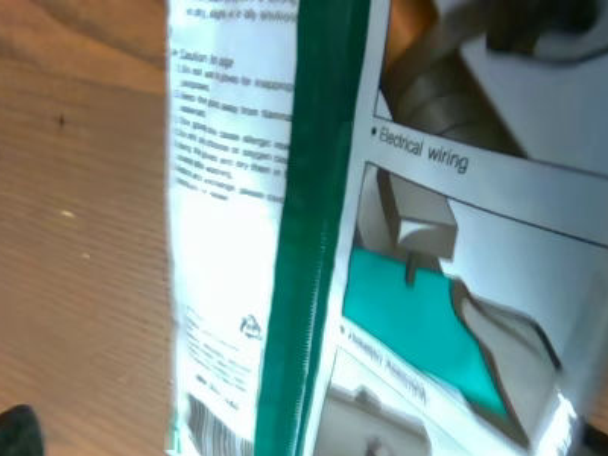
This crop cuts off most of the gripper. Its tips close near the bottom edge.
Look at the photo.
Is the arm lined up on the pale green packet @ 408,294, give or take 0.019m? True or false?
False
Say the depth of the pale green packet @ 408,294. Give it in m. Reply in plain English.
The distance from the camera to the pale green packet @ 408,294 comes out to 0.130m.
